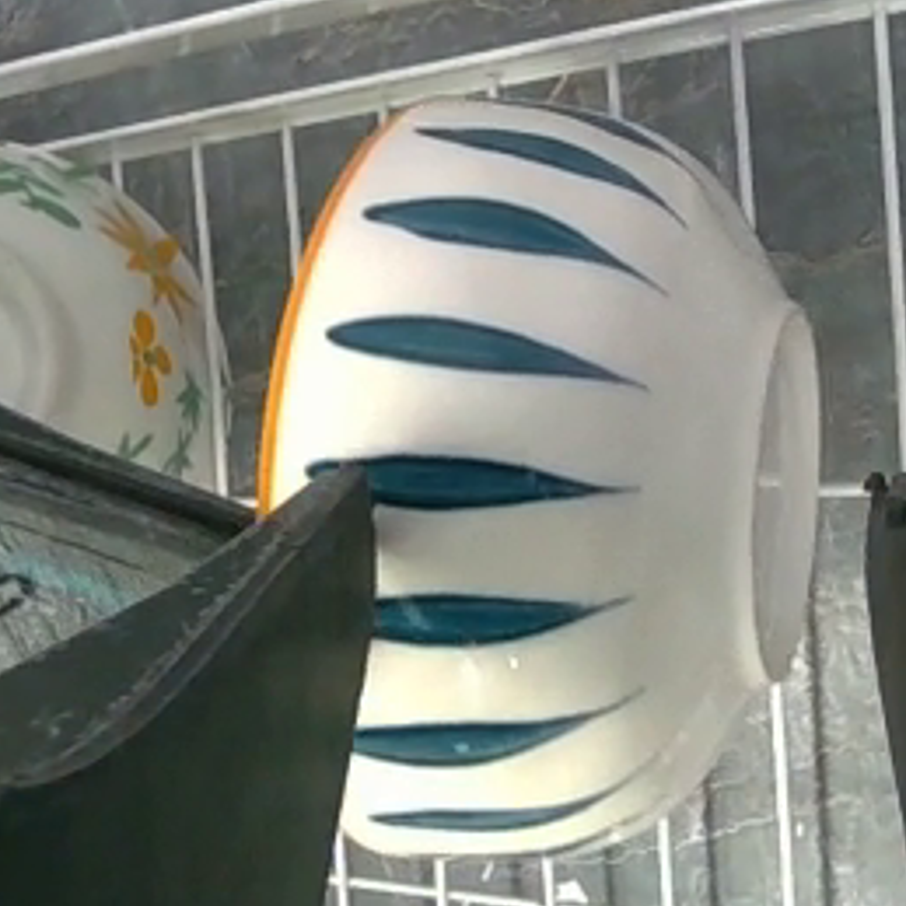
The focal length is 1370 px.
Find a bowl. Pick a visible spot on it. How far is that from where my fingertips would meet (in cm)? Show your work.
Where the fingertips would meet: pixel (616, 519), depth ≈ 14.9 cm
Bowl: pixel (543, 334), depth ≈ 15.6 cm
Ahead = object depth - fingertip depth = 15.6 - 14.9 = 0.7 cm
Right of the fingertips ≈ -0.8 cm
Down from the fingertips ≈ -2.0 cm
Total distance = √(ahead² + right² + down²) = √(0.7² + (-0.8)² + (-2.0)²) = 2.3 cm
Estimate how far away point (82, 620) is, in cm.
15.4
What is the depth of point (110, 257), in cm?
28.9
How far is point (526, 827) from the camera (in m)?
0.162
